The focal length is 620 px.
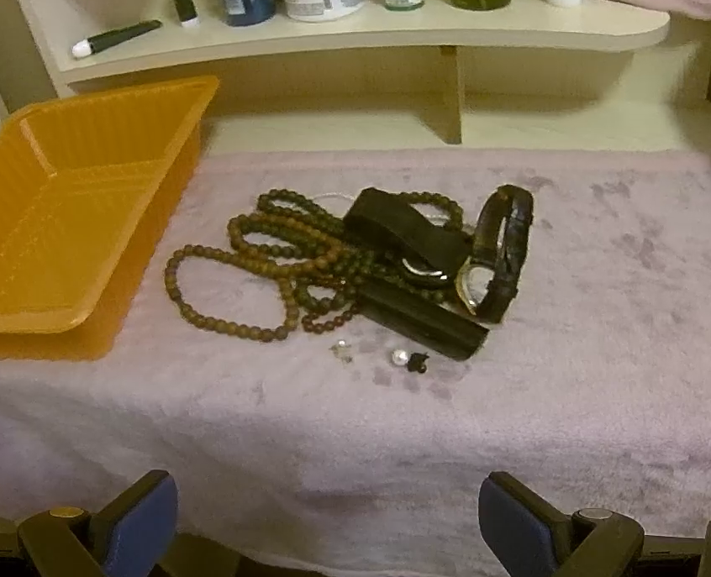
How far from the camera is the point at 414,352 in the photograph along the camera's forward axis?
35.3 cm

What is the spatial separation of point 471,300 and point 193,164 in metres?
0.273

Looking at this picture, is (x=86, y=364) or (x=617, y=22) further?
(x=617, y=22)

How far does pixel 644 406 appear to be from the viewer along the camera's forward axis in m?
0.308

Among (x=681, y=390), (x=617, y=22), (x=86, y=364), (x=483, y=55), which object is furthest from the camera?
(x=483, y=55)

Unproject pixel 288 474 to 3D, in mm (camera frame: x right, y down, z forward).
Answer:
(-39, 109, 359)

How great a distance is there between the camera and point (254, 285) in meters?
0.411

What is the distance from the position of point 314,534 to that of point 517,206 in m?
0.258

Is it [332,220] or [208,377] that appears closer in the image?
[208,377]

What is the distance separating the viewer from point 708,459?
29.0 centimetres

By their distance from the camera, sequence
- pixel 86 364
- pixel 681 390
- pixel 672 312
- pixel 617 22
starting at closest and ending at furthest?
pixel 681 390 < pixel 672 312 < pixel 86 364 < pixel 617 22

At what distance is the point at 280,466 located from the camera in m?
0.358

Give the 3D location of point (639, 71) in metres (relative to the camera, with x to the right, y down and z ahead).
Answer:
(0.256, -0.197, 0.506)

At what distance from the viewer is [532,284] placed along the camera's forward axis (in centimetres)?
37.7

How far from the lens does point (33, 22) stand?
0.474 meters

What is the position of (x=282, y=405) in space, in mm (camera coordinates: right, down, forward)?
(-40, 64, 341)

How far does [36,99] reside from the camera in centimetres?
65.8

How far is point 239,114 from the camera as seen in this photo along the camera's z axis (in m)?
0.592

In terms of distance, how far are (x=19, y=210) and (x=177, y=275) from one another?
212mm

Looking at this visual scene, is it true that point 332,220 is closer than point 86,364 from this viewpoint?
No

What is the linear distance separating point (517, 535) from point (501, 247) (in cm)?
25.1

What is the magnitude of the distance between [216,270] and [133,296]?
0.201 feet

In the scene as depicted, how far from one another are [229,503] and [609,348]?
0.273 metres
